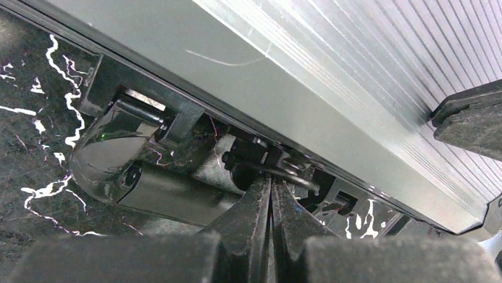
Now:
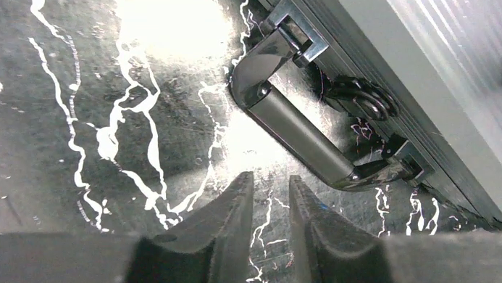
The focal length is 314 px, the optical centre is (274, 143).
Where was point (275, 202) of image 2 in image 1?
hidden
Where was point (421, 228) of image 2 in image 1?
[359, 229]
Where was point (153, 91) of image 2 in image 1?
out of view
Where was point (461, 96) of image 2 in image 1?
[402, 150]
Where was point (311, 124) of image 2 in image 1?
[212, 190]
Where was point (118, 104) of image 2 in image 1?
out of view
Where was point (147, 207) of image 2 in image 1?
out of view
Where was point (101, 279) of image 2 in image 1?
on the gripper
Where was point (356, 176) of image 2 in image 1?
hidden
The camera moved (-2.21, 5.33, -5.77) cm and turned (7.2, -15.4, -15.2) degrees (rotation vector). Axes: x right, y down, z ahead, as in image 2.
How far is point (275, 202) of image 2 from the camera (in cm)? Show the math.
In image 1: hidden, so can't triangulate
Estimated depth: about 24.5 cm
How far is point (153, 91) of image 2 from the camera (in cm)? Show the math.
In image 1: out of view, so can't triangulate
Estimated depth: about 19.8 cm
